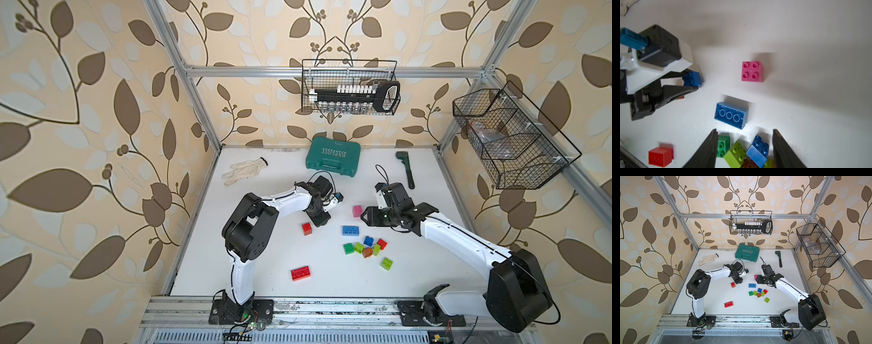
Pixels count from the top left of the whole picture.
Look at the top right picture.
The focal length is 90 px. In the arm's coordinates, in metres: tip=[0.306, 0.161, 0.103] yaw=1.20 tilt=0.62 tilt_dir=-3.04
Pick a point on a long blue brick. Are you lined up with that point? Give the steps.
Long blue brick: pixel (730, 114)
Where the gripper would land if lowered straight down: (759, 114)
Offset right in the picture ~ -0.054 m
Offset up in the picture ~ -0.002 m
Picture right, in the arm's axes = (cos(yaw), sin(yaw)) = (cos(1.20), sin(1.20)) = (0.362, 0.932)
Picture up, in the arm's axes = (-sin(yaw), cos(yaw)) = (-0.932, 0.362)
Move = offset right * picture right + offset up * picture up = -0.054 * (0.362, 0.932) + (-0.002) * (-0.932, 0.362) = (-0.018, -0.051) m
Target = tip + move = (0.306, 0.161) + (-0.018, -0.051) = (0.288, 0.110) m
Length of the move = sqrt((-0.018)**2 + (-0.051)**2) = 0.054 m
Lined up (within 0.02 m)? 0.054 >= 0.02, so no
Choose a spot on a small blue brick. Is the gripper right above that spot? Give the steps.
Small blue brick: pixel (692, 79)
Where the gripper would land if lowered straight down: (759, 114)
Offset right in the picture ~ -0.146 m
Offset up in the picture ~ 0.066 m
Picture right, in the arm's axes = (cos(yaw), sin(yaw)) = (cos(1.20), sin(1.20)) = (0.362, 0.932)
Picture up, in the arm's axes = (-sin(yaw), cos(yaw)) = (-0.932, 0.362)
Move = offset right * picture right + offset up * picture up = -0.146 * (0.362, 0.932) + 0.066 * (-0.932, 0.362) = (-0.114, -0.112) m
Target = tip + move = (0.306, 0.161) + (-0.114, -0.112) = (0.192, 0.049) m
Length of the move = sqrt((-0.114)**2 + (-0.112)**2) = 0.160 m
Lined up (within 0.02 m)? 0.160 >= 0.02, so no
